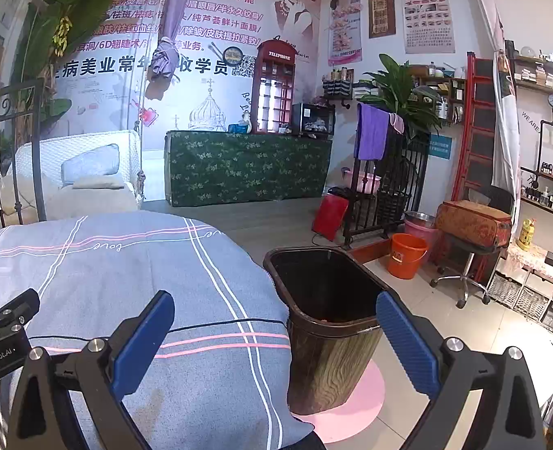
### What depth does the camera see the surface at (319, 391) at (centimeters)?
It's 41.6 cm away.

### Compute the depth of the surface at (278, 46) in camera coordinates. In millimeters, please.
2585 mm from the camera.

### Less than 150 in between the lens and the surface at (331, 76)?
Yes.

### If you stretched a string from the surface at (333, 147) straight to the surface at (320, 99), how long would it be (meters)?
roughly 0.698 m

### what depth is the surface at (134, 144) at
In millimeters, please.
Approximately 1692 mm.

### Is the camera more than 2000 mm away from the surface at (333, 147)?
Yes.

